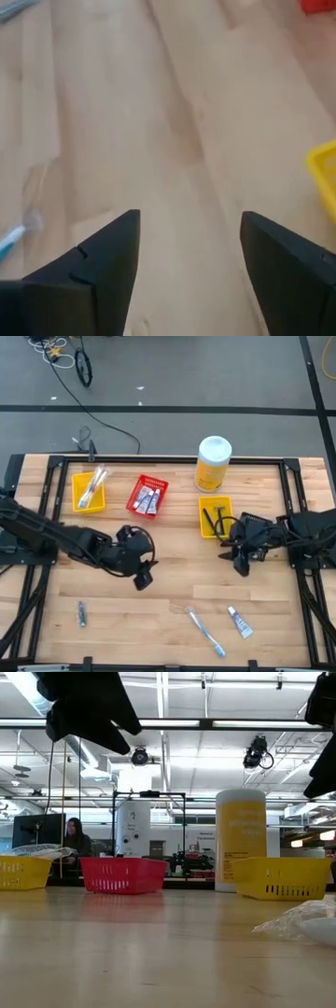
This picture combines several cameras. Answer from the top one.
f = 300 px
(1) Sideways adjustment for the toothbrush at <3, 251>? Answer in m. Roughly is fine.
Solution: left 0.16
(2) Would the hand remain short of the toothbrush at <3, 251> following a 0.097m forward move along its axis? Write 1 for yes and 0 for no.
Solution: 1
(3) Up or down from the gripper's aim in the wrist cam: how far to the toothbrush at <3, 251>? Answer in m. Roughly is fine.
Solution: down 0.11
